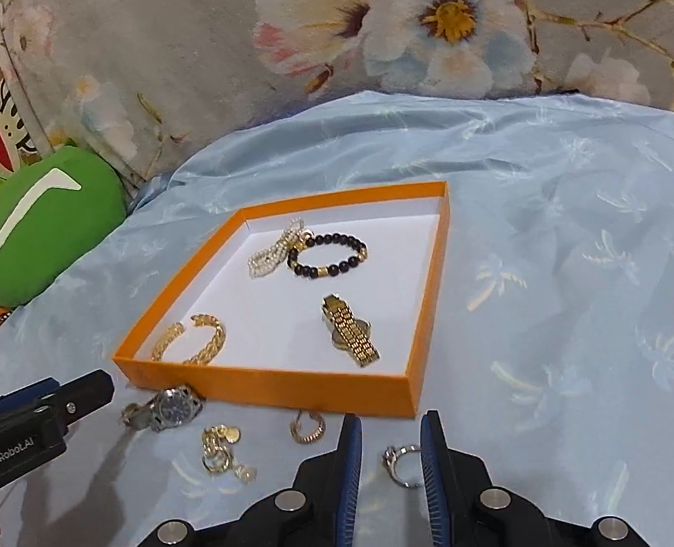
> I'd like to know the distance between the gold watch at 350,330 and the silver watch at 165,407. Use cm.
Approx. 12.2 cm
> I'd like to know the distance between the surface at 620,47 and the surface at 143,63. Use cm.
Approx. 68.2 cm
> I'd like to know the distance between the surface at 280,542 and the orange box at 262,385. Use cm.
Approx. 13.2 cm
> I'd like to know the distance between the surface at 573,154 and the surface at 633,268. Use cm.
Approx. 17.4 cm
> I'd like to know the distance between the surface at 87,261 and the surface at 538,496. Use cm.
Approx. 63.3 cm
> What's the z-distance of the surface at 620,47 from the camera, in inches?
Approx. 13.5 in
